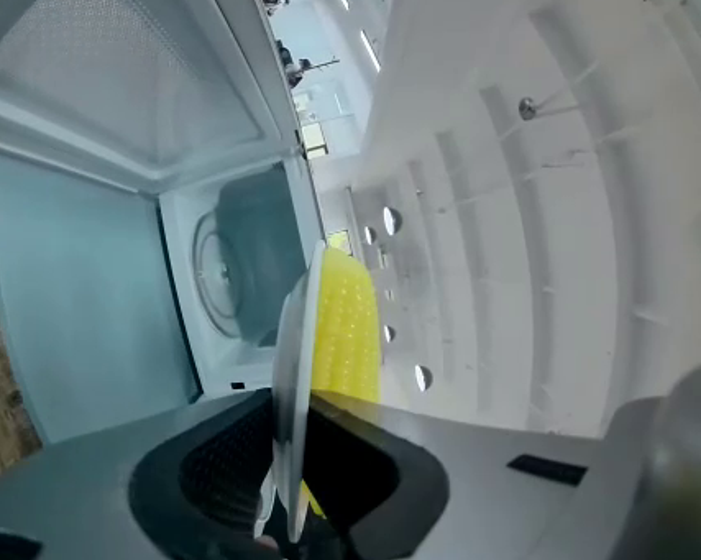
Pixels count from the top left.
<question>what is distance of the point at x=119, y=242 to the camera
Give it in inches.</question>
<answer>It's roughly 8.5 in from the lens.</answer>
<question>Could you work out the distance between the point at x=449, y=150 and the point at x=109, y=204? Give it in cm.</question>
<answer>I'd say 515.0 cm.</answer>
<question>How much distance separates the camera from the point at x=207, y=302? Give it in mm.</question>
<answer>The point at x=207, y=302 sits about 330 mm away.</answer>
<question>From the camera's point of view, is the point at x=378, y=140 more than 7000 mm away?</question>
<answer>no</answer>
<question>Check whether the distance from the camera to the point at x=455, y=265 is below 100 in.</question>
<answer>no</answer>
